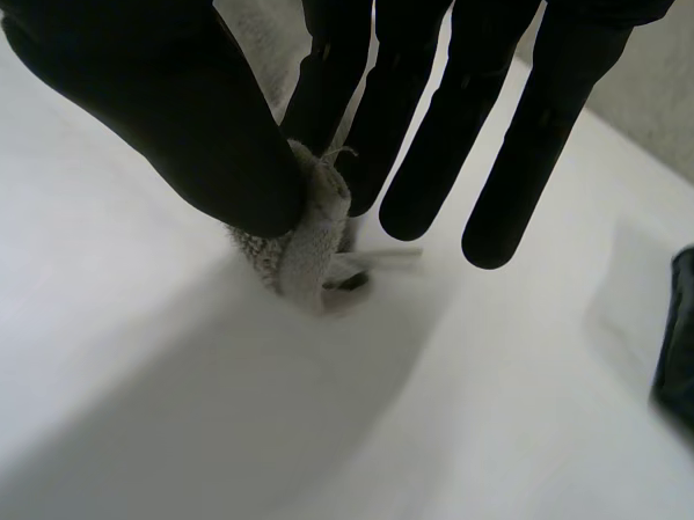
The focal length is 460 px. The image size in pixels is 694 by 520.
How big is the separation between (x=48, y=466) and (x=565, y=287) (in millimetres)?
262

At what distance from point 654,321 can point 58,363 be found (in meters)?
0.33

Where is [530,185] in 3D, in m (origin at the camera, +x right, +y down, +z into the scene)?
(0.048, -0.019, 0.119)

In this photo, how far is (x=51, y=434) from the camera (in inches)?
5.37

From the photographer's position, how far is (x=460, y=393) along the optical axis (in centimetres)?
19.6

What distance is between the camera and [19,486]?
0.13 m

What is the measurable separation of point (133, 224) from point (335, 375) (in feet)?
0.32

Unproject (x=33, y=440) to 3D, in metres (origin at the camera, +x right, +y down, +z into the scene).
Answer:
(-0.093, 0.053, 0.134)

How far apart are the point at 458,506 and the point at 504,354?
73mm

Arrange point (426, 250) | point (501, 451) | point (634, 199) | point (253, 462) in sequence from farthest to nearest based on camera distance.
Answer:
point (634, 199) > point (426, 250) > point (501, 451) > point (253, 462)

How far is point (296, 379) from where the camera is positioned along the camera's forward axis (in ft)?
0.56

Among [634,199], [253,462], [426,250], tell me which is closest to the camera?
[253,462]

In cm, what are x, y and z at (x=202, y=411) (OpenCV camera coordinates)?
(-4.9, 5.1, 15.3)

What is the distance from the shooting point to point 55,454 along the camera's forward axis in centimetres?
13.4

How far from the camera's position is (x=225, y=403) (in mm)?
156

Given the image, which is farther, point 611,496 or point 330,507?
point 611,496

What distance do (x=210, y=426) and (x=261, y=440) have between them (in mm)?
18

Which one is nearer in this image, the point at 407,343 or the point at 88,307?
the point at 88,307

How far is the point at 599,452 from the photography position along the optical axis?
8.20 inches

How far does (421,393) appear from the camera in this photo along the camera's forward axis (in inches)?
7.41

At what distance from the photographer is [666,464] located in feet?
0.72

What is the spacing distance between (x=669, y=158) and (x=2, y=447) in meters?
0.67

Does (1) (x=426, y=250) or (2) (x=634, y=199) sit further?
(2) (x=634, y=199)
